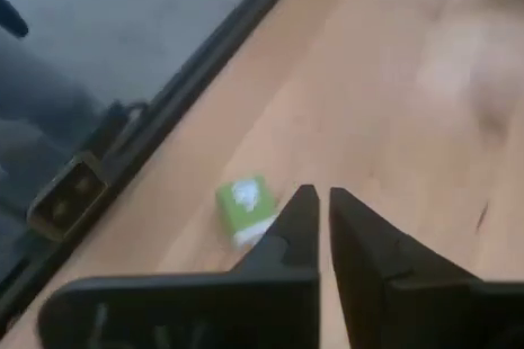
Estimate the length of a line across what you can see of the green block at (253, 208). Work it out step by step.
Physical size ≈ 3.1 cm
Edges: (223, 219), (274, 202)
Size in the image = √((274 - 223)² + (219 - 202)²) = 54 px
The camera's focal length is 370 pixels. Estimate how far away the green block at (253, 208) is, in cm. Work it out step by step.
Depth = focal length · physical size / size in the image = 370 · 3.1 / 54 = 21.2 cm
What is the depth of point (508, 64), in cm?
34.1
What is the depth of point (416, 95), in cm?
31.1
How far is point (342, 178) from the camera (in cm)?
26.8
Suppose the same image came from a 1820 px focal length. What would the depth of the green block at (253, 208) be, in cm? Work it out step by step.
Depth = focal length · physical size / size in the image = 1820 · 3.1 / 54 = 104.5 cm
